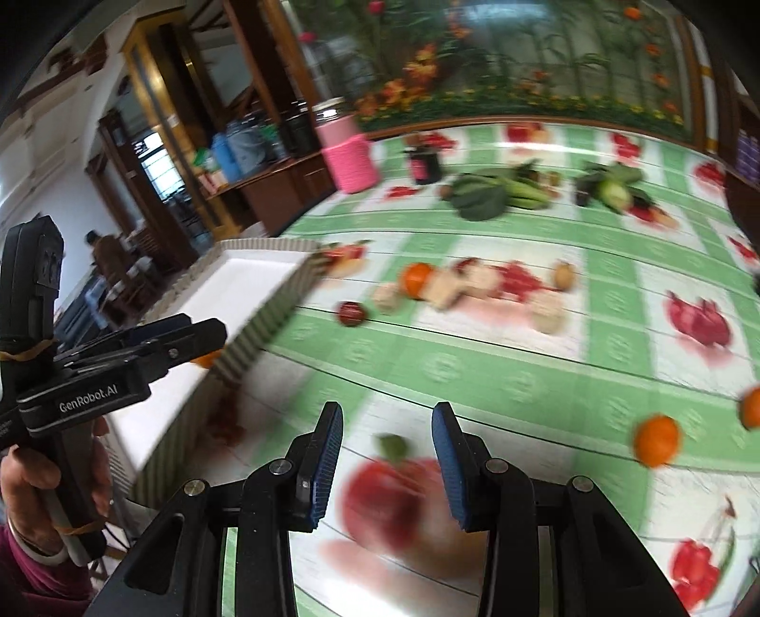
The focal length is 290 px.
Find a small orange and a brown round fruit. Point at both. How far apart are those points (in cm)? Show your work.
Small orange: pixel (415, 275), depth ≈ 23.7 cm
Brown round fruit: pixel (352, 313), depth ≈ 24.6 cm
Gap across the image ≈ 6.2 cm
Depth gap = 24.6 − 23.7 = 0.9 cm
Distance = √(gap across the image² + depth gap²) = √(6.2² + 0.9²) = 6.3 cm
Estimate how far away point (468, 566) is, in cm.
11.0
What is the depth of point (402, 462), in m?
0.16
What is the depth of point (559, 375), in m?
0.17
